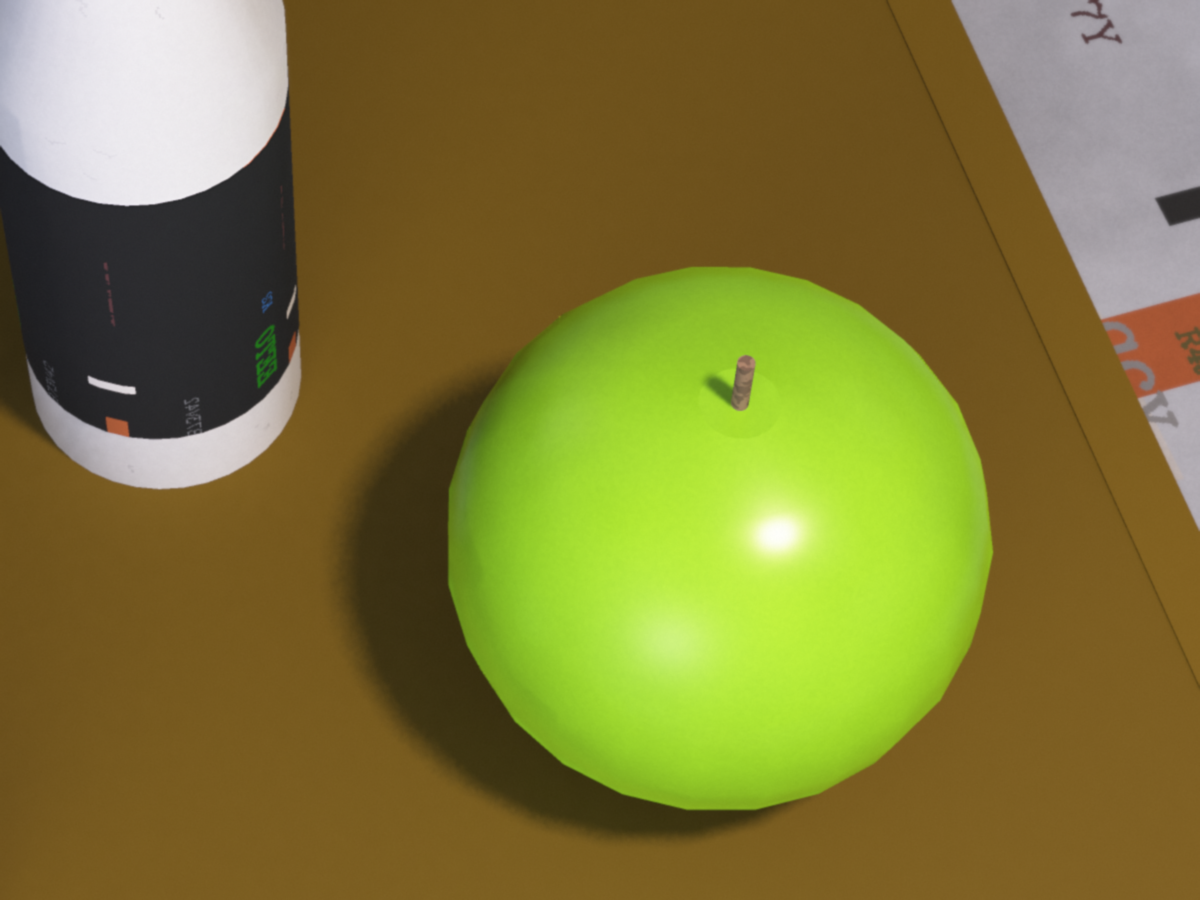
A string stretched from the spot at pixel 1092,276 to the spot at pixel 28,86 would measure 424 mm.
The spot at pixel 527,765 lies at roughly 510 mm from the camera.
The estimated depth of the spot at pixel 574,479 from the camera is 459 mm.
